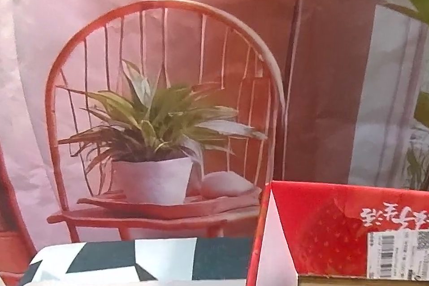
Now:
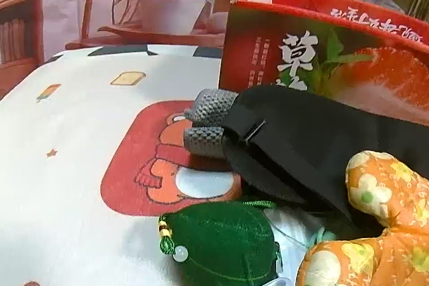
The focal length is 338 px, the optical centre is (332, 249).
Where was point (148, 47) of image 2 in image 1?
[138, 252]
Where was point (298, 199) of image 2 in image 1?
out of view
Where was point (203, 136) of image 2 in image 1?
out of view
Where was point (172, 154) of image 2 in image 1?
out of view
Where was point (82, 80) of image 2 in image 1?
out of view
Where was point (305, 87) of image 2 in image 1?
out of view
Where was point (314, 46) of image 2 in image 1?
out of view
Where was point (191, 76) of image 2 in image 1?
out of view
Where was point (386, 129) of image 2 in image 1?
out of view
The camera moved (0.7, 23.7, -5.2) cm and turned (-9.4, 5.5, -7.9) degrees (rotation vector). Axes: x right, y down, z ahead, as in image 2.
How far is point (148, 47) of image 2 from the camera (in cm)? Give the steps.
Match in image 1: (138, 252)
Lens distortion: too large to triangulate
Estimated depth ~ 42.2 cm
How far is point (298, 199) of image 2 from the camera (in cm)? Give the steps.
Match in image 1: out of view, so can't triangulate
Estimated depth ~ 21.3 cm
